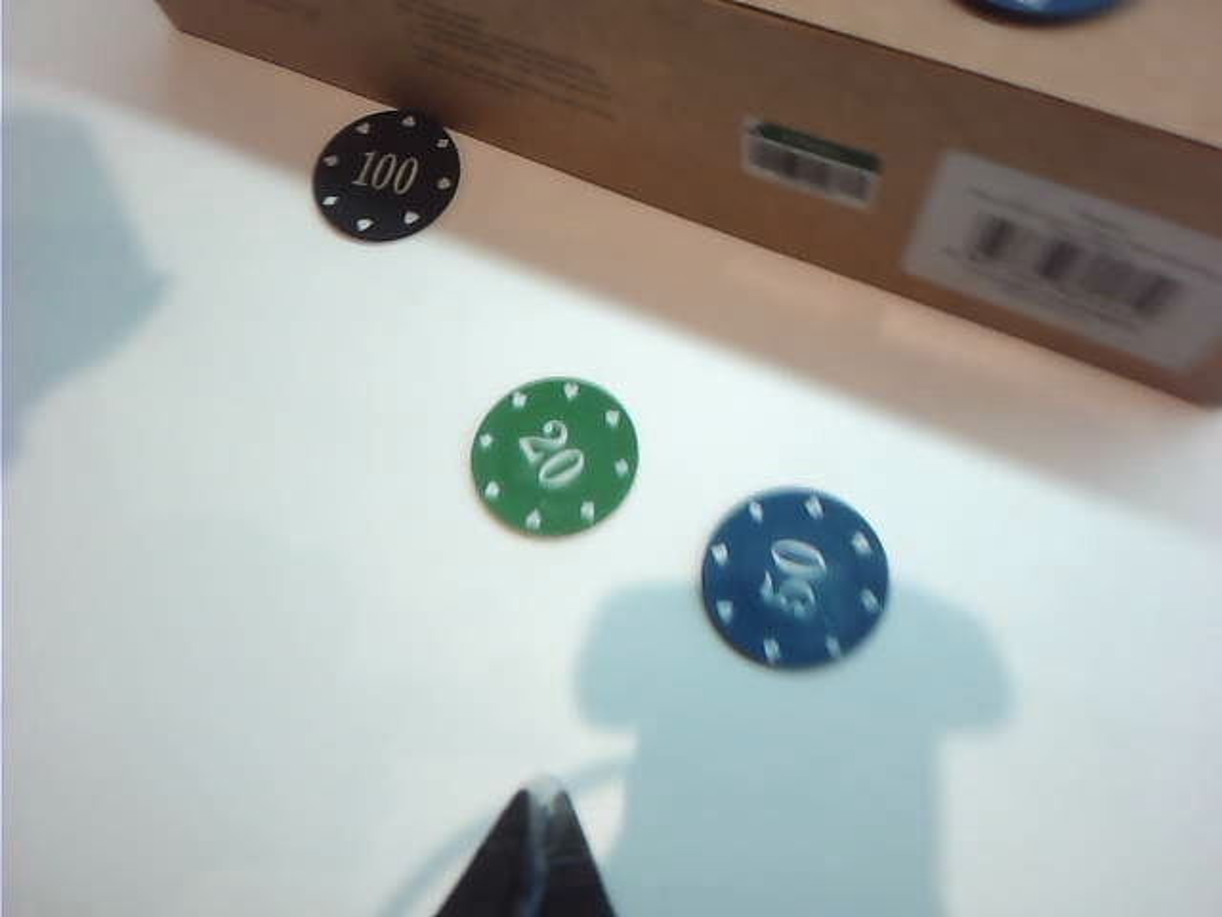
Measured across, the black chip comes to 3.9cm.
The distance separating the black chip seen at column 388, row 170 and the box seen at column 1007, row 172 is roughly 14.9cm.
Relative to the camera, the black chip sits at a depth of 22.5cm.
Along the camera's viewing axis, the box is 15.2cm out.
